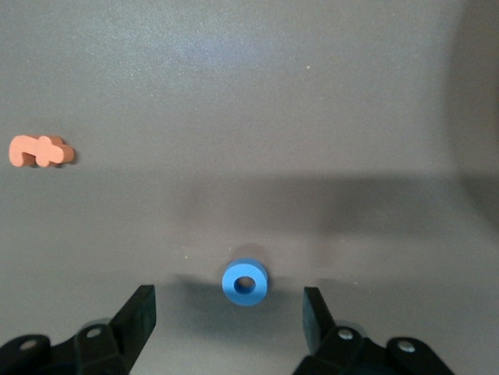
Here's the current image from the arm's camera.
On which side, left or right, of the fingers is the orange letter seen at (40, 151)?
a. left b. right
a
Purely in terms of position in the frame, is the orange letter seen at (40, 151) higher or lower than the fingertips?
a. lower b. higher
b
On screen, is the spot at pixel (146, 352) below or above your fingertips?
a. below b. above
a
